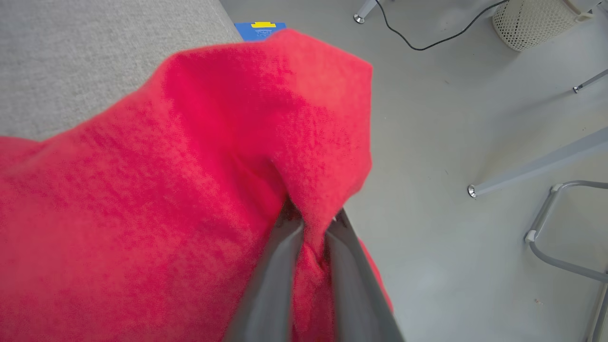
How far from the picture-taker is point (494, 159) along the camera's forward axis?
71.2 centimetres

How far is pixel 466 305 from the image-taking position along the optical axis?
54.3cm

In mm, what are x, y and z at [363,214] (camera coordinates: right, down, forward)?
(142, 107, 550)

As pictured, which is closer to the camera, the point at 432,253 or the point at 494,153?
the point at 432,253

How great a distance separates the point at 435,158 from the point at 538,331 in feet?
1.79

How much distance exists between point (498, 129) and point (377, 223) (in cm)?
58.6

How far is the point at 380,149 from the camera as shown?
0.60 metres

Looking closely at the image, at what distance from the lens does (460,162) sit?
66.4 cm

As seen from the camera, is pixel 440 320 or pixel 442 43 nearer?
pixel 440 320

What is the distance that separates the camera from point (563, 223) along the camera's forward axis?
0.72 meters

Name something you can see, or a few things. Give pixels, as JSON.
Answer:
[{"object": "woven basket", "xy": [531, 19]}, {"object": "garment", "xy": [190, 180]}]

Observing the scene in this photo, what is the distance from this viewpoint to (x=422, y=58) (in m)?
0.75

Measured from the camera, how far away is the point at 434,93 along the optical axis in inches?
28.21

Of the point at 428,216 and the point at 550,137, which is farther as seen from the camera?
the point at 550,137

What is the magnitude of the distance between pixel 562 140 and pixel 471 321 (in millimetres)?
829

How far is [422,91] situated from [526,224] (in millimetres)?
509

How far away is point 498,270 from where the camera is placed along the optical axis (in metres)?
0.60

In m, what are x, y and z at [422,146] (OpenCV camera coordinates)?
(0.327, -0.064, 0.641)
